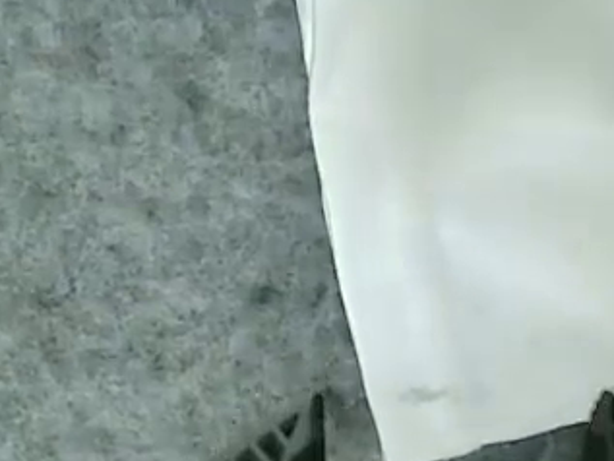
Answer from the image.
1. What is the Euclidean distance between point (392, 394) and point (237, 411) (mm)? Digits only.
32
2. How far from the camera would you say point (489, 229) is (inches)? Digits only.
6.0
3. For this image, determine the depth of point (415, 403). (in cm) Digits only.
17.2
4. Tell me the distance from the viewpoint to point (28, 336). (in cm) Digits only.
17.4
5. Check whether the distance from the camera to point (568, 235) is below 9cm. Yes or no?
No.
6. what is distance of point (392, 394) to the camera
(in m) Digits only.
0.172
